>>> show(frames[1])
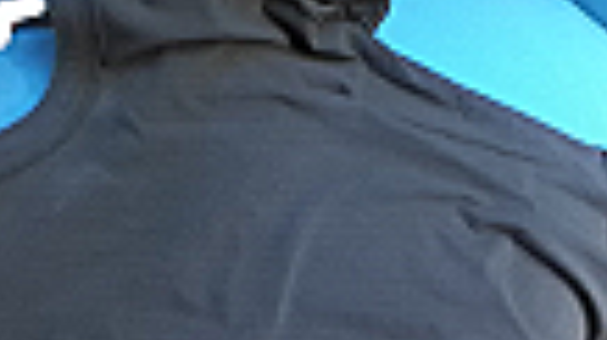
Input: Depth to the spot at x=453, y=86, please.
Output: 0.533 metres
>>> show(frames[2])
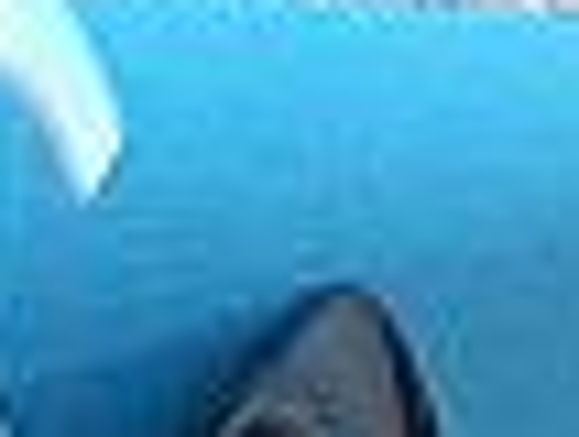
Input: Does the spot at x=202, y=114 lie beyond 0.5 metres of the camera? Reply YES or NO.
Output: NO
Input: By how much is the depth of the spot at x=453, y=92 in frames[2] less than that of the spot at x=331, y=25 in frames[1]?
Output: 0.121 metres
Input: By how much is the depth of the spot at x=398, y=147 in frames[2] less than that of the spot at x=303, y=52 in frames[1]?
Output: 0.126 metres
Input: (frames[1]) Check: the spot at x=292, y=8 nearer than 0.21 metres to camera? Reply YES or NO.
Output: NO
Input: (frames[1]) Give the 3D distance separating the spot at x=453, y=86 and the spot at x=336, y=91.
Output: 0.142 metres
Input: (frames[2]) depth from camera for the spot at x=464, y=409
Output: 0.488 metres
